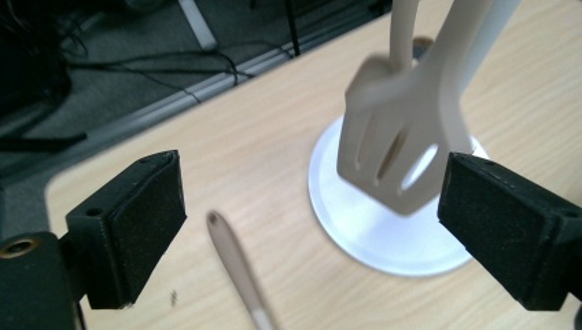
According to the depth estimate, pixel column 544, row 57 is 0.410 meters from the camera.
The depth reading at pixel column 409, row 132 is 0.169 meters.
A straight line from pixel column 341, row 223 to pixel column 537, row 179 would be 0.231 meters long.
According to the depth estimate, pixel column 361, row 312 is 0.293 meters from the camera.
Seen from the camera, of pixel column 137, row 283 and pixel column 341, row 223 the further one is pixel column 341, row 223.
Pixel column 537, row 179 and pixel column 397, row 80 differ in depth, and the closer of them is pixel column 397, row 80.
